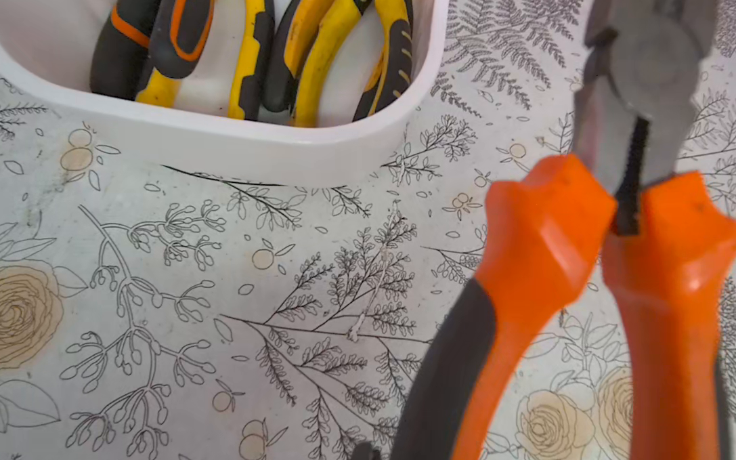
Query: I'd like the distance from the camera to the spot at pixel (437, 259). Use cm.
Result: 20.3
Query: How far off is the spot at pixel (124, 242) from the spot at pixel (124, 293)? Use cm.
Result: 2.0
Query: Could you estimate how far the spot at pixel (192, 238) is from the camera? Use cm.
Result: 20.7
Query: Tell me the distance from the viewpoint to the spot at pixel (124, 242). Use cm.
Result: 20.6
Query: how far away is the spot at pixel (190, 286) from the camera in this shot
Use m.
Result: 0.201
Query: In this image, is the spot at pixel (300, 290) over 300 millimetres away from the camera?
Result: no
